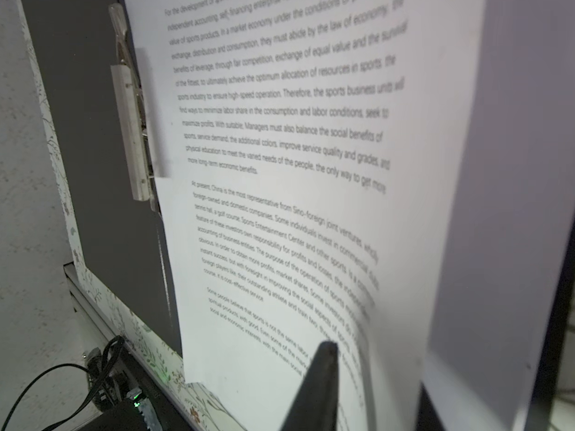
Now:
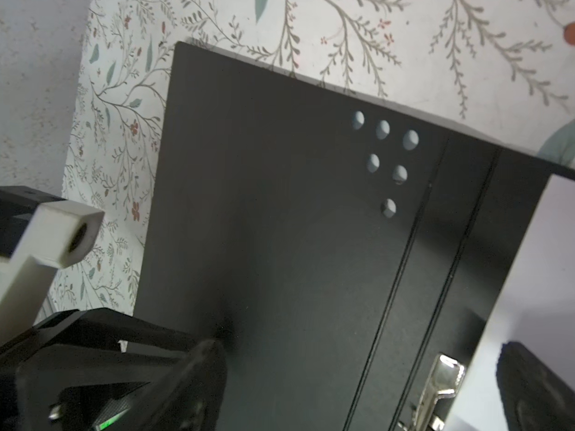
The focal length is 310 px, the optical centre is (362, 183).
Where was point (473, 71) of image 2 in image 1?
out of view
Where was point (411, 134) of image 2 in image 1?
out of view
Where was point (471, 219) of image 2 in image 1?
moved
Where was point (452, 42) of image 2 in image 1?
out of view
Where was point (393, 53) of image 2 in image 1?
out of view
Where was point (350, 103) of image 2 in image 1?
out of view
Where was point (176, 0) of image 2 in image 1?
out of view
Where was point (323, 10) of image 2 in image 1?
out of view
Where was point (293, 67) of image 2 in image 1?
out of view
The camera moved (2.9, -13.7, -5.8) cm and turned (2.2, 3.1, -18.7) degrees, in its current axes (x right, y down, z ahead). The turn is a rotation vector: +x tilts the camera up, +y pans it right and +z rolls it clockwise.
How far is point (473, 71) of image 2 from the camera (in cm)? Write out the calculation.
Same point in image 1: out of view, so can't triangulate
Depth ≈ 12.1 cm
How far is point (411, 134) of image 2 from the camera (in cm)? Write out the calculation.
Same point in image 1: out of view, so can't triangulate
Depth ≈ 13.5 cm
